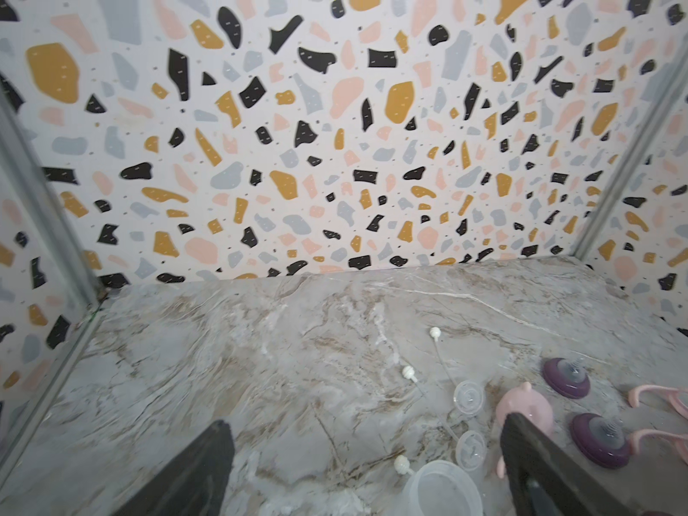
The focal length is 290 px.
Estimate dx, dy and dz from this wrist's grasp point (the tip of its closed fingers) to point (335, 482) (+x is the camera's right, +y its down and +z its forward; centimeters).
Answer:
(-1.6, 18.8, 23.2)

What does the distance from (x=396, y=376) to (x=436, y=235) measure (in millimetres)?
366

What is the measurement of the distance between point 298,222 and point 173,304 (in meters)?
0.265

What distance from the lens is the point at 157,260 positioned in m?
0.575

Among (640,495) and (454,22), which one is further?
(454,22)

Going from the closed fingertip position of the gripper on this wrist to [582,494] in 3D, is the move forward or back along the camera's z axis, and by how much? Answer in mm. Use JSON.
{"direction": "back", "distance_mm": 37}

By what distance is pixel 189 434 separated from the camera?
362mm

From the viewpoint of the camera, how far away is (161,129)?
1.537 feet

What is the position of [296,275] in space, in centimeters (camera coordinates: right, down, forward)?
(-10.1, 3.8, 62.5)

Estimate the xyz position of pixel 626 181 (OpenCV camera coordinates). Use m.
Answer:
(0.715, -0.181, 0.687)

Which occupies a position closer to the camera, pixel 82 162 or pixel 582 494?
pixel 582 494

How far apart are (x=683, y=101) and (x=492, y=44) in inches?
18.88

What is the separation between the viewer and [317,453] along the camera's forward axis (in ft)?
1.144

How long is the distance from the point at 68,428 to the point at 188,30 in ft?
1.643

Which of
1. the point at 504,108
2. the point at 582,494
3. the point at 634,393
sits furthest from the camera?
the point at 504,108

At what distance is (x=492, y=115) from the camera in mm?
562

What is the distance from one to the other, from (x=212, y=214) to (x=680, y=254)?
998mm

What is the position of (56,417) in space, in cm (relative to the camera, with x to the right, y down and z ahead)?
(-35.6, 18.6, 37.4)

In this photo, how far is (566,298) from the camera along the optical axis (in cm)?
62.4

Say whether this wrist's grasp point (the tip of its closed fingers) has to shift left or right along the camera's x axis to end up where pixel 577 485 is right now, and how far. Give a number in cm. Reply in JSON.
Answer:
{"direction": "right", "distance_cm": 4.5}

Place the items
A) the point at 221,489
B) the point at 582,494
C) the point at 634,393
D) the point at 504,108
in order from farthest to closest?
the point at 504,108 > the point at 634,393 > the point at 221,489 > the point at 582,494

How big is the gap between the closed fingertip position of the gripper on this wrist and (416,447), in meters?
0.328

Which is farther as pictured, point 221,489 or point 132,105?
point 132,105

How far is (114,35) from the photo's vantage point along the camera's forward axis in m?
0.404

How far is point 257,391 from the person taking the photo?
412mm

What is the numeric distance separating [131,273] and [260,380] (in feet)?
1.148

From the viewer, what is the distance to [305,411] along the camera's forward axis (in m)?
0.391
